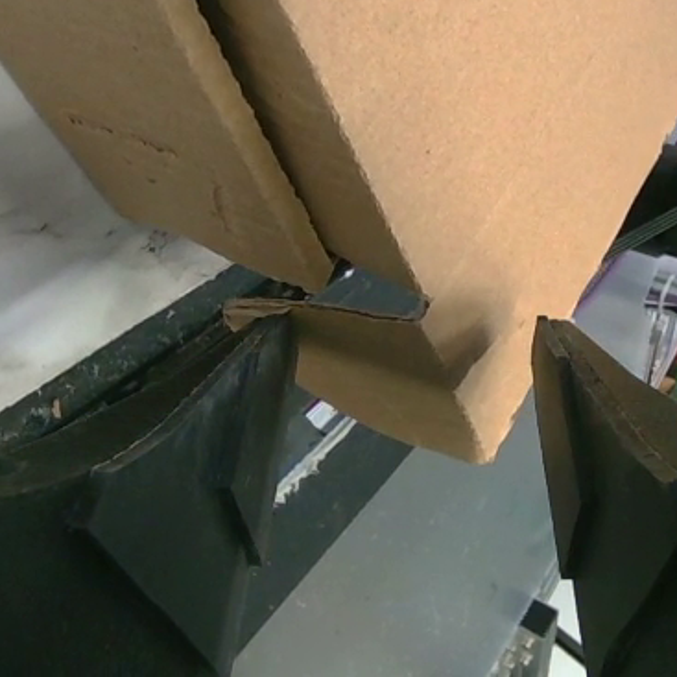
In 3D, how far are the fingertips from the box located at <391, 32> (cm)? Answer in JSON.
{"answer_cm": 7.0}

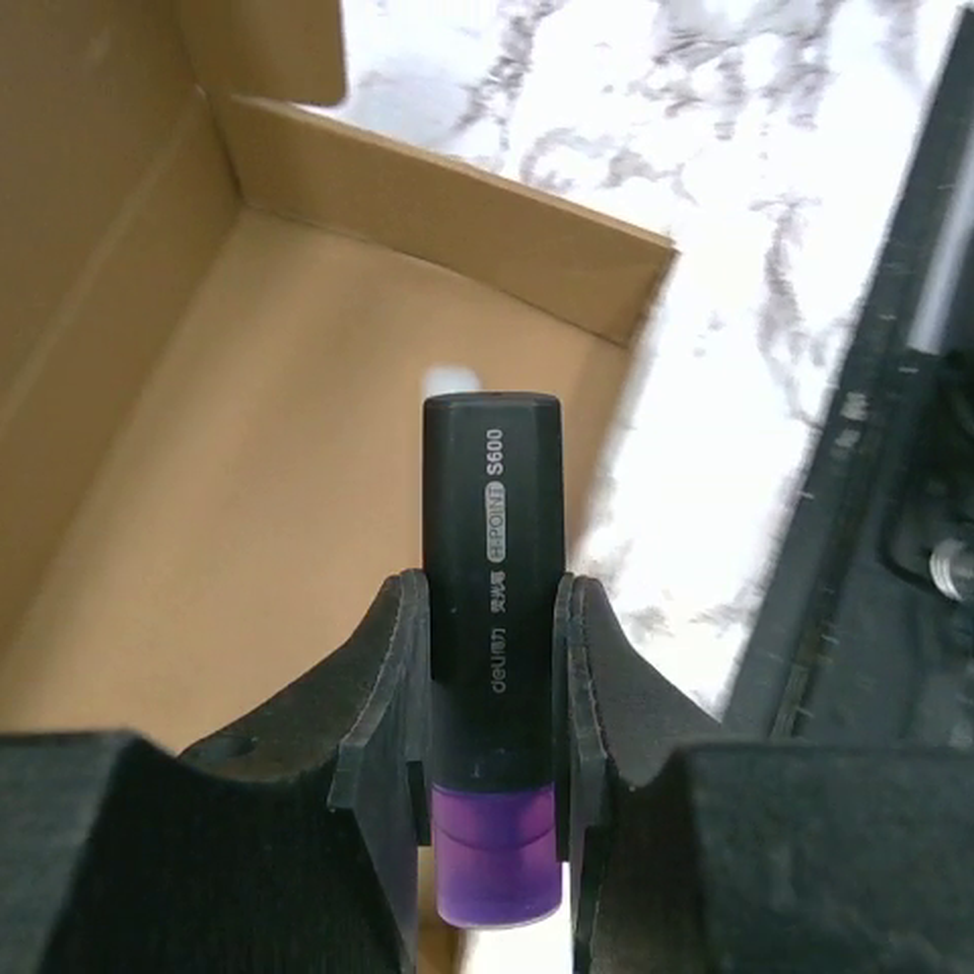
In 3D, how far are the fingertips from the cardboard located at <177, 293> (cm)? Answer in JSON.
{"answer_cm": 23.4}

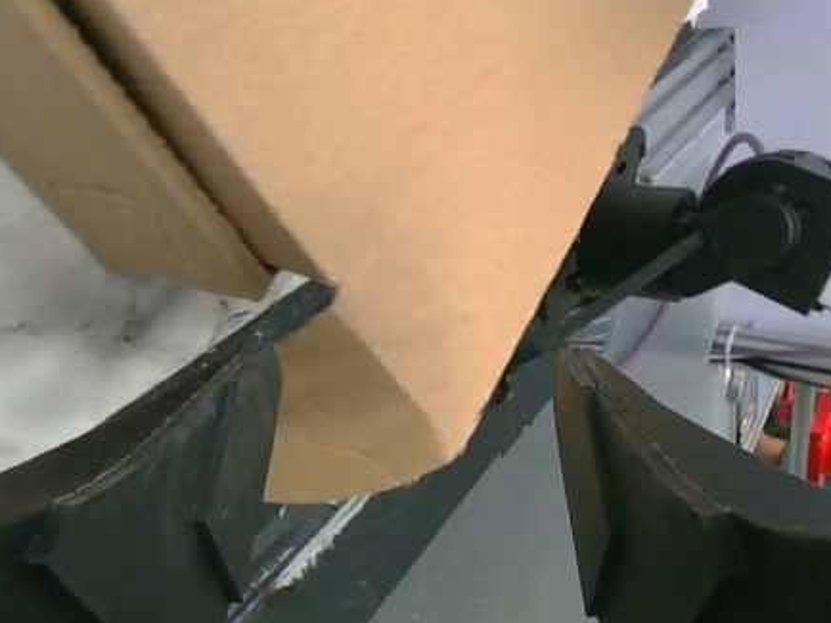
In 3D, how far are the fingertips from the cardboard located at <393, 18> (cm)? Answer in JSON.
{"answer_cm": 7.8}

